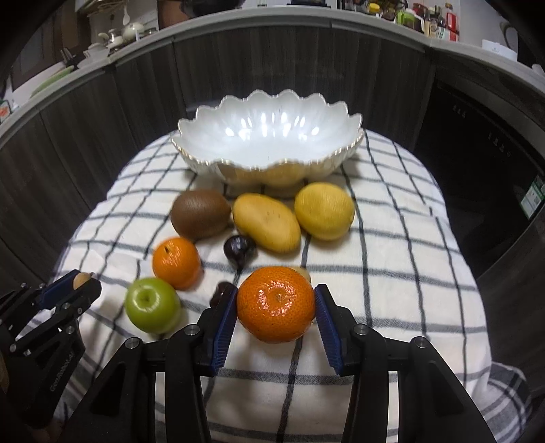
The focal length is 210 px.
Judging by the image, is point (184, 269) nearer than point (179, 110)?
Yes

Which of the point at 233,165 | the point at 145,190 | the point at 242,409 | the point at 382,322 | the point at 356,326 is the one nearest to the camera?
the point at 356,326

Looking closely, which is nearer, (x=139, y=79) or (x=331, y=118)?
(x=331, y=118)

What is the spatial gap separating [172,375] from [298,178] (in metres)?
0.210

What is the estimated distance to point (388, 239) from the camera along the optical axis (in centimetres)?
21.4

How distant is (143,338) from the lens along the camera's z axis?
0.146 metres

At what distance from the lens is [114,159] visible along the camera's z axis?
0.769 meters

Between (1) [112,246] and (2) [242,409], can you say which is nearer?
(2) [242,409]

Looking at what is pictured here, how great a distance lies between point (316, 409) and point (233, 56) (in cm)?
92.2

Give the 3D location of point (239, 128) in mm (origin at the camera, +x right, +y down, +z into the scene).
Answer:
(-69, -203, 364)

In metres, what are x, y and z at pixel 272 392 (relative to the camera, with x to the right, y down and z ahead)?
(-0.002, 0.119, 0.126)

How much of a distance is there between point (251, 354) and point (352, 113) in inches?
33.13

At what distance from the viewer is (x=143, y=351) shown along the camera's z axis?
6.1cm

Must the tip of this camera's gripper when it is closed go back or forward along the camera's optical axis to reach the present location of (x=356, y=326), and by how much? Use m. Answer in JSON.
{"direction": "back", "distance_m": 0.054}

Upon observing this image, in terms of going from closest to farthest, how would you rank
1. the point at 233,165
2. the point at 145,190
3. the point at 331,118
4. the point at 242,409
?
the point at 242,409
the point at 233,165
the point at 145,190
the point at 331,118

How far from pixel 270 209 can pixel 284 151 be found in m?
0.162

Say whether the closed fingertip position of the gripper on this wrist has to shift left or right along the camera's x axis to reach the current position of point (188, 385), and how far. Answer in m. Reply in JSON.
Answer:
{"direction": "left", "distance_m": 0.028}

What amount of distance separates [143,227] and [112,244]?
51 millimetres

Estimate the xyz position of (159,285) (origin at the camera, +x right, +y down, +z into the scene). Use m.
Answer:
(-0.091, 0.040, 0.143)

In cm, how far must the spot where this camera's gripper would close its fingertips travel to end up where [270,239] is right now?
7.1

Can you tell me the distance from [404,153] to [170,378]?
456 mm

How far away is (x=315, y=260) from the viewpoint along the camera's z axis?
203 millimetres

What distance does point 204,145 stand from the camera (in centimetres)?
31.5

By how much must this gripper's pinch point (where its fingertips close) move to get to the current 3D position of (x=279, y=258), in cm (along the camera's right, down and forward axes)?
(0.3, -1.3, 7.7)

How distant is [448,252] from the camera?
0.196 meters

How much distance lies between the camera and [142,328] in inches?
5.00

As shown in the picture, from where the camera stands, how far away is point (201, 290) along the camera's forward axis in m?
0.182
